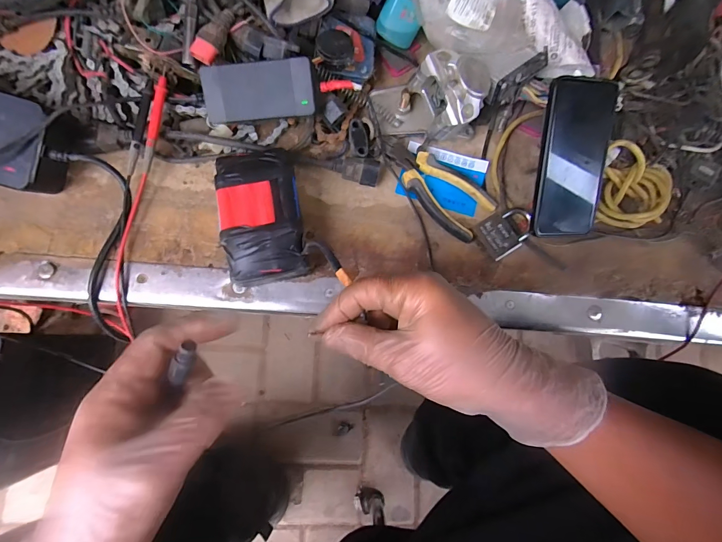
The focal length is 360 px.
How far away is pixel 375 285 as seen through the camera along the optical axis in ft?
0.73

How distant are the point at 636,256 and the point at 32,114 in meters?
0.65

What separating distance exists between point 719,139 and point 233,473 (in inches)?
30.38

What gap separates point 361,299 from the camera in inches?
8.93

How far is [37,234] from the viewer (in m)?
0.38

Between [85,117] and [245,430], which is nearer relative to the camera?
[85,117]

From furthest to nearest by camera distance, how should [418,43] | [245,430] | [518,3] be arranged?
[245,430] → [418,43] → [518,3]

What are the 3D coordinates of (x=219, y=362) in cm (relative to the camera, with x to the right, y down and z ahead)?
(-25.2, 16.3, 64.6)

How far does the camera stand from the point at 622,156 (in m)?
0.44

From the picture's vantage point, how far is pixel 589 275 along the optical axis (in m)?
0.42

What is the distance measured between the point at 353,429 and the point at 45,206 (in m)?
0.55

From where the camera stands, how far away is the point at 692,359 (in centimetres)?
76.6

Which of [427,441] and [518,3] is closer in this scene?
[518,3]

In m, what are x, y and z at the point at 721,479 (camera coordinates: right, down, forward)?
(0.192, 0.111, 0.193)

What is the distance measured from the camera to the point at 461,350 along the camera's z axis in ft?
0.66

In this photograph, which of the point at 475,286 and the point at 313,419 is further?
the point at 313,419

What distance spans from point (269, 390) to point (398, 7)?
0.61 metres

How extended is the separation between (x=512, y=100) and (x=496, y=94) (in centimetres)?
2.6

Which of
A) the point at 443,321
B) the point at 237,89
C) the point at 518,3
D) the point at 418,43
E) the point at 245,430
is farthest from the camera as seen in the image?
the point at 245,430

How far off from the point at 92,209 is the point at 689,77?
0.71m

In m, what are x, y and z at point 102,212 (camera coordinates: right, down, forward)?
(-0.275, -0.062, 0.388)

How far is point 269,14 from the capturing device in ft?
1.25

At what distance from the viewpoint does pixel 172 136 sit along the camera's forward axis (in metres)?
0.39
